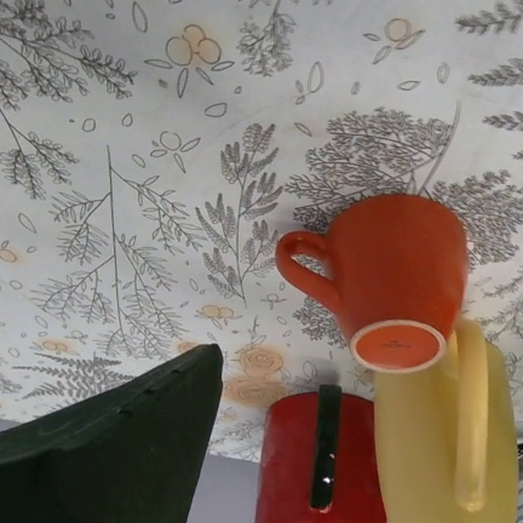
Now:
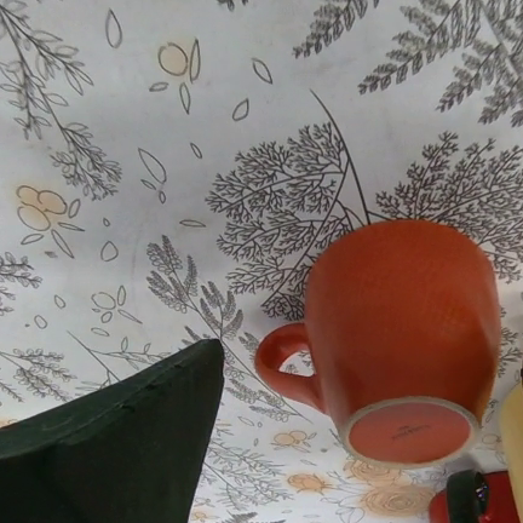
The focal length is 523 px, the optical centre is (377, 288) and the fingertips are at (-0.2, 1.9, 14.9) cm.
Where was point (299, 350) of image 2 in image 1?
[312, 256]
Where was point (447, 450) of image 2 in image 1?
[406, 369]
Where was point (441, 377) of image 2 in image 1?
[441, 322]
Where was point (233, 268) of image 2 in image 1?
[301, 173]
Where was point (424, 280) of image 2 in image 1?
[448, 255]
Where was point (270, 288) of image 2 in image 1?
[313, 200]
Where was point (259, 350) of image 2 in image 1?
[280, 242]
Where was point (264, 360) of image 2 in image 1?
[285, 252]
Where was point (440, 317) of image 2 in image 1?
[451, 284]
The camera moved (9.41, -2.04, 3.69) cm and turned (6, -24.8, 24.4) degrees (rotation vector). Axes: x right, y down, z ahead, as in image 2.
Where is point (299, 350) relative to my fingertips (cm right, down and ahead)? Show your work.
Match in image 1: (312, 256)
Lens distortion: small
Corrected for the turn = (312, 256) rotated by (-6, 24.8, -24.4) degrees = (541, 291)
Disparity in x = 541 − 299 = 242 px
Pixels from centre = 541 − 377 = 164 px
Depth = (focal length × move right − pixels from centre × move ahead) ÷ disparity = (523 × 9.41 − 164 × 3.69) ÷ 242 = (4921.43 − 605.16) ÷ 242 = 4316.27 ÷ 242 = 17.8 cm
Right of the camera = (x − centre x) × depth ÷ focal length = (299 − 377) × 17.8 ÷ 523 = -2.7 cm
Down from the camera = (y − centre y) × depth ÷ focal length = (350 − 288) × 17.8 ÷ 523 = 2.1 cm
From the fingertips = (right, down, depth) − fingertips = (-2.7, 2.1, 17.8) − (-0.2, 1.9, 14.9) = (-2.5, 0.2, 2.9) cm
Would the fingertips close on that exact spot? no
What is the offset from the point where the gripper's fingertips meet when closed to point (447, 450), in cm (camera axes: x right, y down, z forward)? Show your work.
Match in image 1: (406, 369)
Lens distortion: small
Corrected for the turn = (406, 369) rotated by (-6, 24.8, -24.4) degrees = (703, 365)
Disparity in x = 703 − 447 = 256 px
Pixels from centre = 703 − 377 = 326 px
Depth = (focal length × move right − pixels from centre × move ahead) ÷ disparity = (523 × 9.41 − 326 × 3.69) ÷ 256 = (4921.43 − 1202.94) ÷ 256 = 3718.49 ÷ 256 = 14.5 cm
Right of the camera = (x − centre x) × depth ÷ focal length = (447 − 377) × 14.5 ÷ 523 = 1.9 cm
Down from the camera = (y − centre y) × depth ÷ focal length = (450 − 288) × 14.5 ÷ 523 = 4.5 cm
From the fingertips = (right, down, depth) − fingertips = (1.9, 4.5, 14.5) − (-0.2, 1.9, 14.9) = (2.1, 2.6, -0.4) cm
Would the fingertips close on that exact spot? maybe
